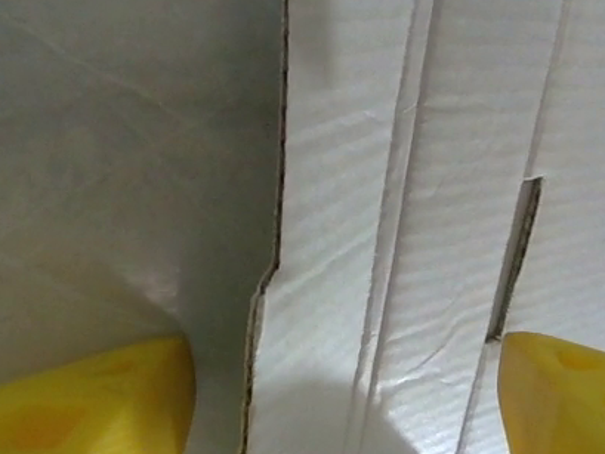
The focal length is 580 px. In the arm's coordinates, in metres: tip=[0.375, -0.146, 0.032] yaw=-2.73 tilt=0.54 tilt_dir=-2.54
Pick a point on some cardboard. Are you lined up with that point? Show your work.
Cardboard: at (471, 61)
Where the gripper would land: (316, 332)
Gap right in the picture ≈ 0.031 m
Gap up in the picture ≈ 0.044 m
Picture right, in the arm's axes = (cos(yaw), sin(yaw)) = (cos(-2.73), sin(-2.73)) = (-0.916, -0.400)
Picture up, in the arm's axes = (-sin(yaw), cos(yaw)) = (0.400, -0.916)
Move = gap right × picture right + gap up × picture up = 0.031 × (-0.916, -0.400) + 0.044 × (0.400, -0.916) = (-0.011, -0.053) m
Target = tip + move = (0.375, -0.146) + (-0.011, -0.053) = (0.364, -0.199) m
Length of the move = √((-0.011)² + (-0.053)²) = 0.054 m
Lined up (within 0.02 m)? 0.054 ≥ 0.02, so no
